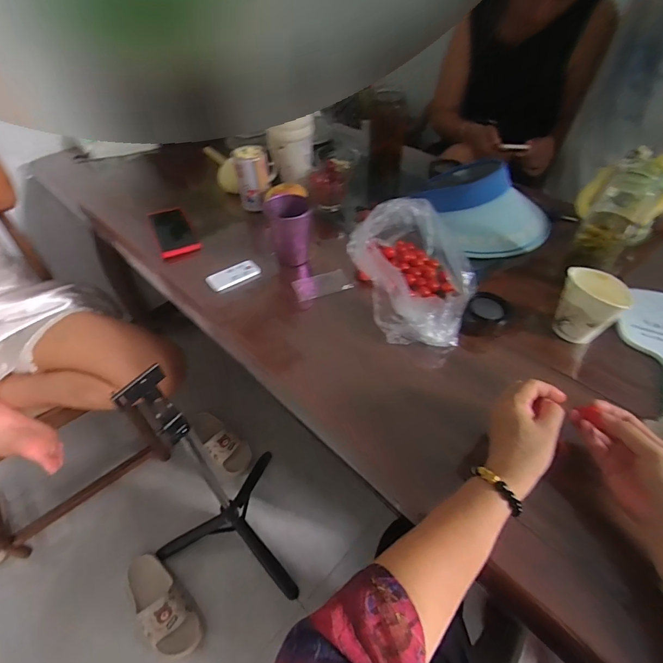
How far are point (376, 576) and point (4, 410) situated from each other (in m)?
0.851

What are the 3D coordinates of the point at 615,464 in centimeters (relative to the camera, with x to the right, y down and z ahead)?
(29.7, 13.9, 40.4)

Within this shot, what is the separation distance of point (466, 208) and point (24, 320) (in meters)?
0.944

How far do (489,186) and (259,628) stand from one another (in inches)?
44.35

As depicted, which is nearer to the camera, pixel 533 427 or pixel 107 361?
pixel 533 427

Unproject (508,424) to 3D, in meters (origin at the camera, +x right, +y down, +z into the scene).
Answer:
(0.180, 0.095, 0.394)

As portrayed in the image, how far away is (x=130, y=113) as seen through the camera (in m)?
1.185

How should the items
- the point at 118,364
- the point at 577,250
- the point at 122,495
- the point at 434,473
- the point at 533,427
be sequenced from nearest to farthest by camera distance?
1. the point at 533,427
2. the point at 434,473
3. the point at 577,250
4. the point at 118,364
5. the point at 122,495

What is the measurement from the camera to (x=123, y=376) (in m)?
0.778

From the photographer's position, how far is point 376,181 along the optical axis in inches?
37.95

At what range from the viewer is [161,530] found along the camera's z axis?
1.073 meters

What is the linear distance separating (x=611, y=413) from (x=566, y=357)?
0.555 ft

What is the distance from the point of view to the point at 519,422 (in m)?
0.386

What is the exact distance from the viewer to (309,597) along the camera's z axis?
975 mm

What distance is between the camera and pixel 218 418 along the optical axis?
4.478ft

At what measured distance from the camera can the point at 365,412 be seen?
52.9cm

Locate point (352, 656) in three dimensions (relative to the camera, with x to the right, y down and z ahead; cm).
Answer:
(1.6, 24.2, 28.8)

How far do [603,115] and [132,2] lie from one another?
1.161 m

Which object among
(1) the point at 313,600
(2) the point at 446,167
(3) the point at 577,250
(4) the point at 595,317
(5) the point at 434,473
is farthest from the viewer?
(1) the point at 313,600

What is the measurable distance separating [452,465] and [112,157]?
4.021 ft

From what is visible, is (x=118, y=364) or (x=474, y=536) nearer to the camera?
(x=474, y=536)

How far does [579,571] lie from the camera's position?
382mm
